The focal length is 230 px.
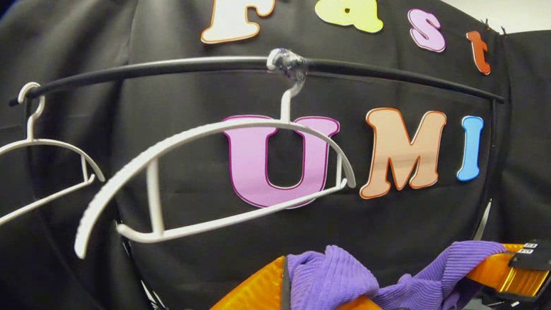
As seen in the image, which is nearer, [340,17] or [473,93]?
[473,93]

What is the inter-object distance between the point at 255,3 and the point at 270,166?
1.822 feet

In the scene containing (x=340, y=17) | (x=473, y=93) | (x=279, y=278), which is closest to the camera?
(x=279, y=278)

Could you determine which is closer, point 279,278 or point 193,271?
point 279,278

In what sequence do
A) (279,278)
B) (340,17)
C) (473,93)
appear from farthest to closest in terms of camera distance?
1. (340,17)
2. (473,93)
3. (279,278)

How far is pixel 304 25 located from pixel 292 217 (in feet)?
2.04

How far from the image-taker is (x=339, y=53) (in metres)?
0.56

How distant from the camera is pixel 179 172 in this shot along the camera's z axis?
0.57 m

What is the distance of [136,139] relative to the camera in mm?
535

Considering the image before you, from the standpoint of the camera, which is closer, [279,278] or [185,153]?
[279,278]

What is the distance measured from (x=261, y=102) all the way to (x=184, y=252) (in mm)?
530

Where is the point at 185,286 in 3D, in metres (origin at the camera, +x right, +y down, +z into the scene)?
(-0.299, 0.479, 0.577)

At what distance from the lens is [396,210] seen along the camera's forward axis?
24.58 inches

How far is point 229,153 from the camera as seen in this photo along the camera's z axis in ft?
1.93

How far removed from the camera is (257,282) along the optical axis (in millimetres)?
104

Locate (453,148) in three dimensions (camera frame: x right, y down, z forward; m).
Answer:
(0.605, -0.026, 0.601)

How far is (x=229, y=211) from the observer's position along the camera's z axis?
1.966 ft

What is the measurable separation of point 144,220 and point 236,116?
1.401 feet

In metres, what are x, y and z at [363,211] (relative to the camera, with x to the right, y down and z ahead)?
(0.259, 0.192, 0.619)

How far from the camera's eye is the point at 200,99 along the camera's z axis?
0.57m

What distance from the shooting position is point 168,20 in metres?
0.53

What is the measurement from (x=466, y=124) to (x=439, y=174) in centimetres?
23.4

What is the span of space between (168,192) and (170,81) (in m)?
0.34
